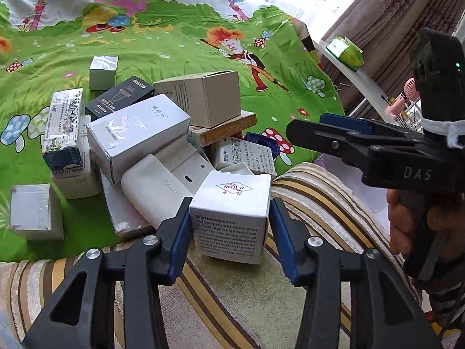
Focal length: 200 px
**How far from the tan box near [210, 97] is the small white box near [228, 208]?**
My estimate is 12 cm.

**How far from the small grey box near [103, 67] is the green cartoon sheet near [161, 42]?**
My estimate is 20 cm.

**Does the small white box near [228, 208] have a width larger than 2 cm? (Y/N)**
Y

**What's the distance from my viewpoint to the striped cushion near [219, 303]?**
Close to 9 cm.

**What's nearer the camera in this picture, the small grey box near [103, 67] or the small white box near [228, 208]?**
It's the small white box.

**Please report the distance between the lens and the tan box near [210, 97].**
About 19 cm.

